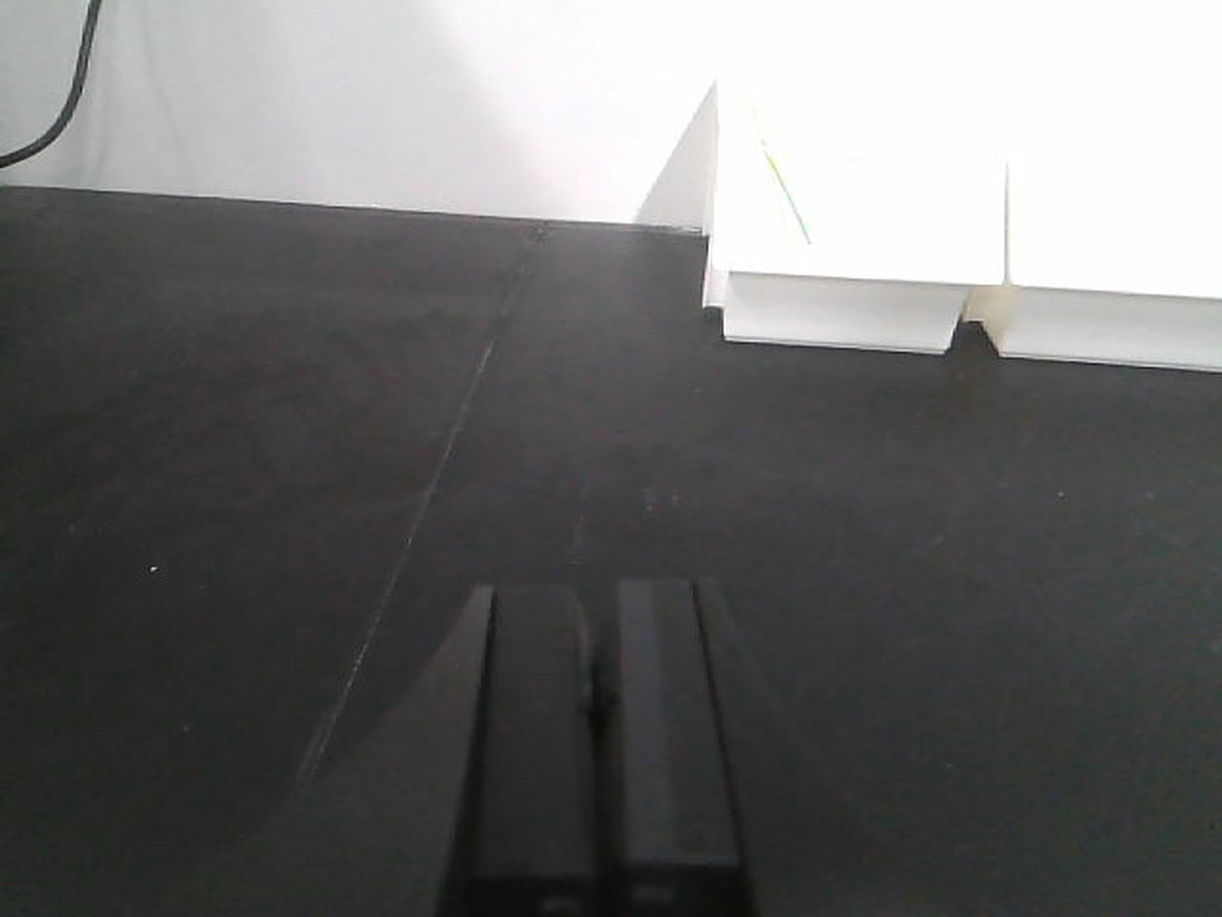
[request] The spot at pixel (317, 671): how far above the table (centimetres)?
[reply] Measured up from the table, the spot at pixel (317, 671) is at 0.0cm.
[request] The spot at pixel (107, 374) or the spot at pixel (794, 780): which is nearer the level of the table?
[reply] The one that's lower is the spot at pixel (107, 374).
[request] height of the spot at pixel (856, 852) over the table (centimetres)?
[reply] Measured up from the table, the spot at pixel (856, 852) is at 18.5cm.
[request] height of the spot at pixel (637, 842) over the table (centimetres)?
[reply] Measured up from the table, the spot at pixel (637, 842) is at 18.2cm.
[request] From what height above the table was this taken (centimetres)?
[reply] The camera is 24.7cm above the table.
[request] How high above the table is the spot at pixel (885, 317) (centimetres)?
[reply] Measured up from the table, the spot at pixel (885, 317) is at 2.3cm.
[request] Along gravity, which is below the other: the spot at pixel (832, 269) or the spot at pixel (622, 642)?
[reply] The one that's lower is the spot at pixel (832, 269).
